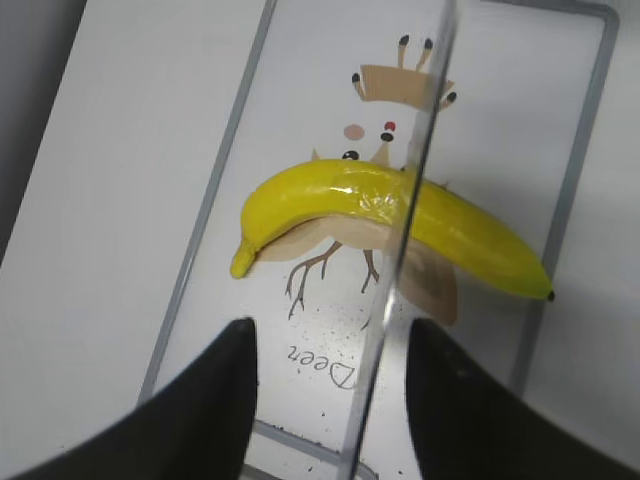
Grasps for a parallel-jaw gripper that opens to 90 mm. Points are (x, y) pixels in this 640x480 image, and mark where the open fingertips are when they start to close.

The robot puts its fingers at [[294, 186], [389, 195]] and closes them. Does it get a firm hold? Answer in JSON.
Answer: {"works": false, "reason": "too_narrow"}

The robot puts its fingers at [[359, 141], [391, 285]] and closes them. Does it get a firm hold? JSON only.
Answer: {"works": true}

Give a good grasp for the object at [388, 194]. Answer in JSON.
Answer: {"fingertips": [[375, 279], [380, 145]]}

